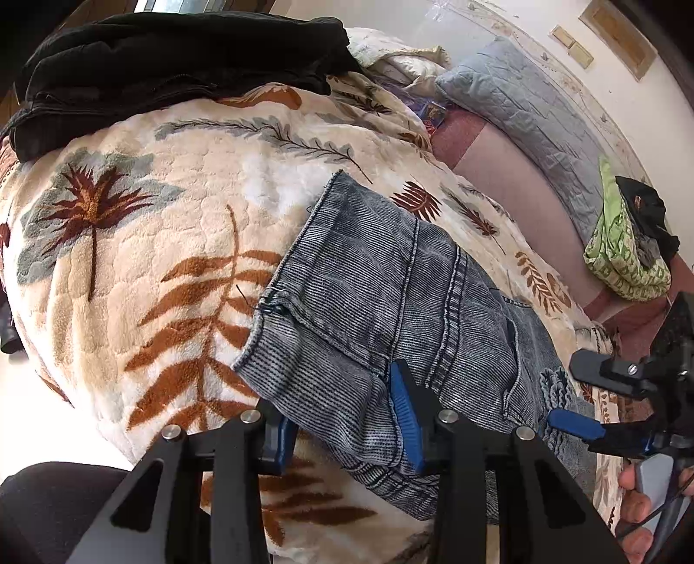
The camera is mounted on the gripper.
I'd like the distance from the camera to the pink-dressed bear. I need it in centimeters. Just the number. Pink-dressed bear not found
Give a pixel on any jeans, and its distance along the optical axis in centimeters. column 391, row 304, 13.3 centimetres
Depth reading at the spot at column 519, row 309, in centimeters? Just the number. 26.3
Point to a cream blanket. column 143, row 243
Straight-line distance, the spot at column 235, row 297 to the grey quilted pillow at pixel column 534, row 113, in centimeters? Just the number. 75.9
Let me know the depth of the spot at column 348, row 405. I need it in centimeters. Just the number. 9.1
